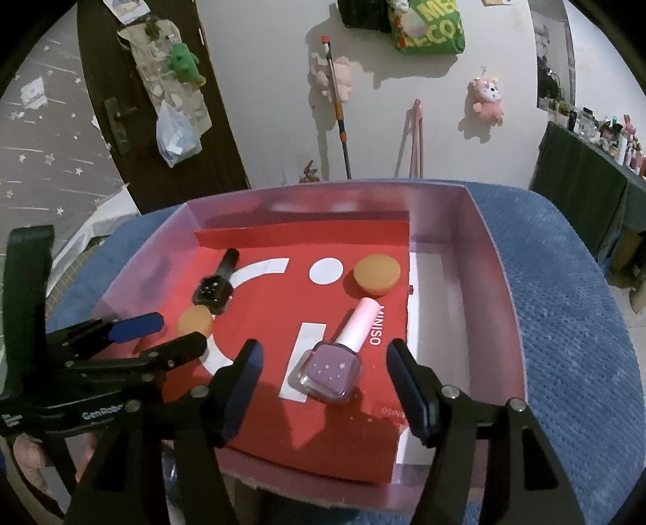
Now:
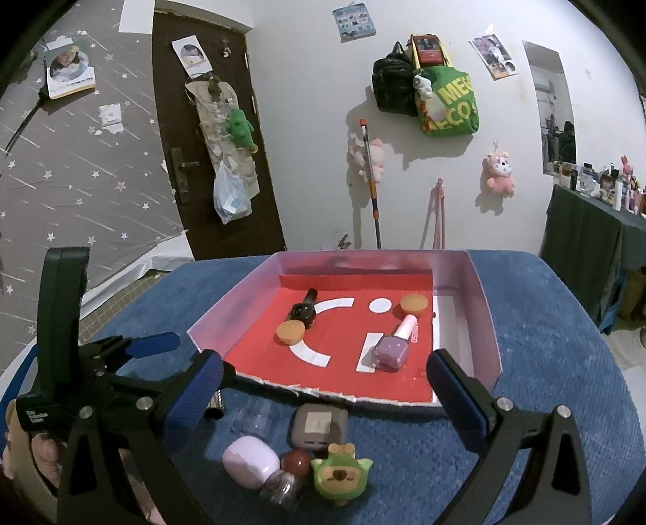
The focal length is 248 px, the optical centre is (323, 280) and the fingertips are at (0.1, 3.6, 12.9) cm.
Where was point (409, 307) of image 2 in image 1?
[369, 282]
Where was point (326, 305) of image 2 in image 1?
[249, 272]
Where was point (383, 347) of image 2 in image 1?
[318, 367]
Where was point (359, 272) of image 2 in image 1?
[300, 218]
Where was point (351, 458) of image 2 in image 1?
out of view
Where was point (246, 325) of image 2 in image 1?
[161, 301]
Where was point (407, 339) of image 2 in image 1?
[360, 348]
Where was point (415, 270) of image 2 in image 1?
[383, 213]
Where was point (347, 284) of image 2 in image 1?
[282, 236]
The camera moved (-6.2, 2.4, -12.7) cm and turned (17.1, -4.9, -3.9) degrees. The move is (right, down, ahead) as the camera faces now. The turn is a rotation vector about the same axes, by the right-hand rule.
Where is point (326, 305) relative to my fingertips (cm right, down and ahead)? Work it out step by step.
Same point in image 1: (249, 272)
Lens distortion: small
Without the rotation = (249, 272) rotated by (-17.1, 4.9, 3.9) degrees = (268, 342)
Shift in x = 268 - 326 = -58 px
Pixels from centre = 268 - 323 = -55 px
Depth = (focal length × move right - pixels from centre × move ahead) / shift = (248 × (-6.2) - (-55) × (-12.7)) / (-58) = (-1537.6 - 698.5) / (-58) = -2236.1 / (-58) = 38.6 cm
Right of the camera = (x - centre x) × depth / focal length = (326 - 323) × 38.6 / 248 = 0.5 cm
Down from the camera = (y - centre y) × depth / focal length = (305 - 280) × 38.6 / 248 = 3.9 cm
Offset = (right, down, depth) - fingertips = (0.5, 3.9, 38.6) - (0.1, 3.6, 12.9) = (0.4, 0.3, 25.7) cm
If I closed now, would that point be between the fingertips? no
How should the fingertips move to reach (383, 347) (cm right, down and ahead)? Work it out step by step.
Same point in image 1: (318, 367)
Lens distortion: small
Without the rotation = (318, 367) rotated by (-17.1, 4.9, 3.9) degrees = (331, 463)
Shift in y = 463 - 347 = 116 px
Pixels from centre = 463 - 280 = 183 px
Depth = (focal length × move down - pixels from centre × move ahead) / shift = (248 × 2.4 - 183 × (-12.7)) / 116 = (595.2 - (-2324.1)) / 116 = 2919.3 / 116 = 25.2 cm
Right of the camera ≈ 6.4 cm
Down from the camera ≈ 7.2 cm
Offset = (right, down, depth) - fingertips = (6.4, 7.2, 25.2) - (0.1, 3.6, 12.9) = (6.3, 3.6, 12.3) cm
If I closed now, would that point be between the fingertips? no
